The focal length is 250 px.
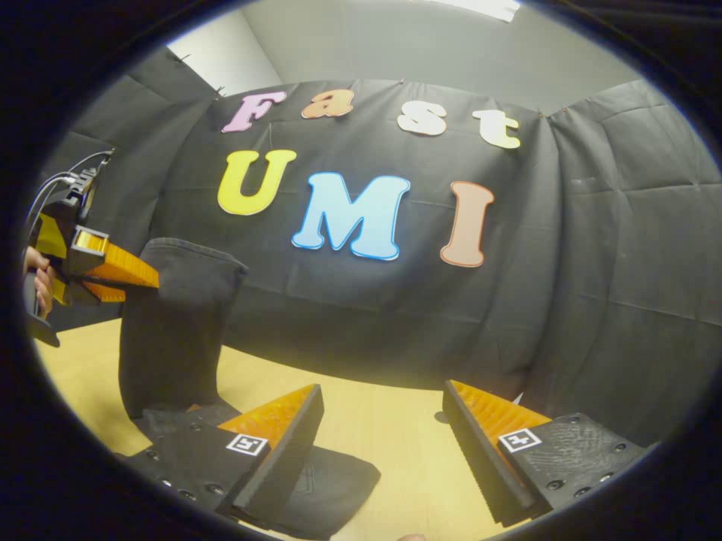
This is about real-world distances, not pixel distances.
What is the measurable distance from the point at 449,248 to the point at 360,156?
481mm

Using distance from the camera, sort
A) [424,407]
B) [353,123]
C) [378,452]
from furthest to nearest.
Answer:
1. [353,123]
2. [424,407]
3. [378,452]

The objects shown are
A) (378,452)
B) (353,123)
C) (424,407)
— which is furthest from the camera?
(353,123)

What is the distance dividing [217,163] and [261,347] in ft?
3.14

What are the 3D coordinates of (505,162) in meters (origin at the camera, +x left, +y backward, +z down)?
(-0.519, -0.730, -0.474)

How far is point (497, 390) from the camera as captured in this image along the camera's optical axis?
2.218ft

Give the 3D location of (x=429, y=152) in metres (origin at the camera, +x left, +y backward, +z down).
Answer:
(-0.234, -0.769, -0.482)

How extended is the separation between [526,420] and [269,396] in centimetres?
52.3

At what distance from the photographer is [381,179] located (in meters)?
0.78

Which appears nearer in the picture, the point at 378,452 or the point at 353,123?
the point at 378,452

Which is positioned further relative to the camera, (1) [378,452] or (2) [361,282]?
(2) [361,282]

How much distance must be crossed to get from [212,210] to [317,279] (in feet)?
2.01

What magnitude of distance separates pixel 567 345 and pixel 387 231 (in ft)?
2.26

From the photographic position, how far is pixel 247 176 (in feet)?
2.91

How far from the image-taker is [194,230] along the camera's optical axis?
0.91m

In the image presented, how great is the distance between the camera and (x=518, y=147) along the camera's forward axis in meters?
0.72

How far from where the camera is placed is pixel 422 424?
1.364ft

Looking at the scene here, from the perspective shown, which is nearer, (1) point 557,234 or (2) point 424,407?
(2) point 424,407

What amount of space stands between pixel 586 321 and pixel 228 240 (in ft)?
4.13

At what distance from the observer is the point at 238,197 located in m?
0.88

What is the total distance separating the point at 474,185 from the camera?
0.73 m

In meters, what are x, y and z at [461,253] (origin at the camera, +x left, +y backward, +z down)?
(-0.313, -0.733, -0.066)

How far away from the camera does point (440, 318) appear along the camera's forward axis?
73.6 cm
